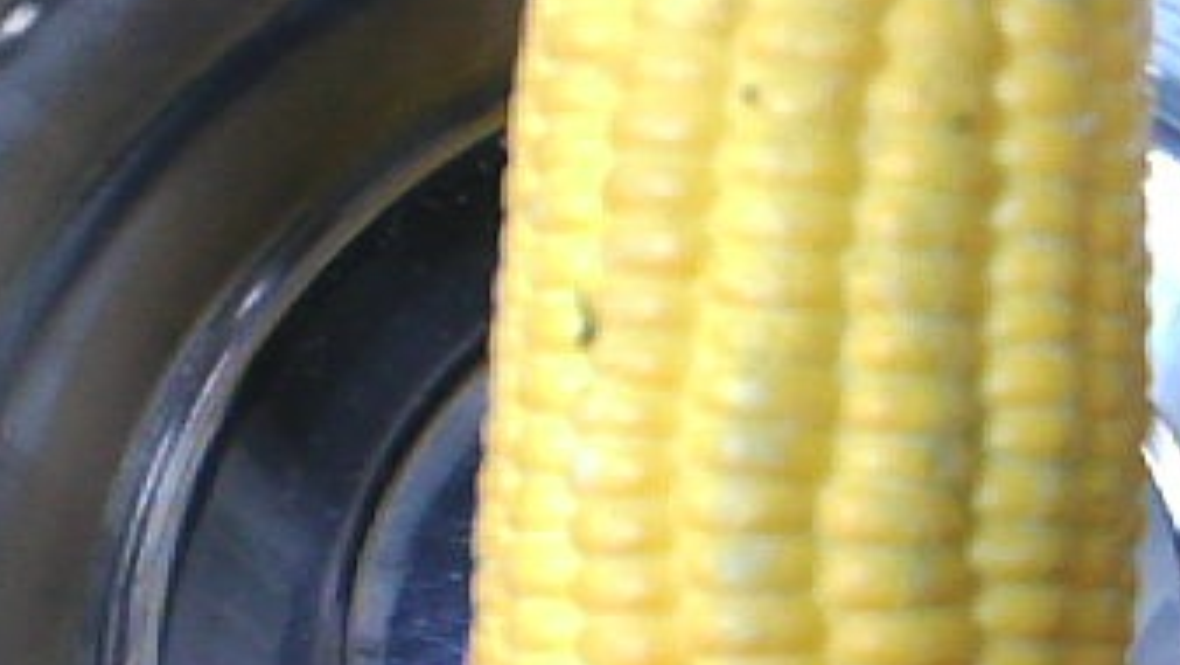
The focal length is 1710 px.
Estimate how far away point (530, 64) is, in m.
0.12
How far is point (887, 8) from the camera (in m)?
0.10
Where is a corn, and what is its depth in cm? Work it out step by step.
Location: (807, 516)
Opposite edges: (481, 560), (1129, 560)
Apparent size = 1129 - 481 = 648 px
Actual size: about 4.2 cm
Depth = focal length * actual size / apparent size = 1710 * 4.2 / 648 = 11.1 cm
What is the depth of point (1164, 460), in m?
0.24
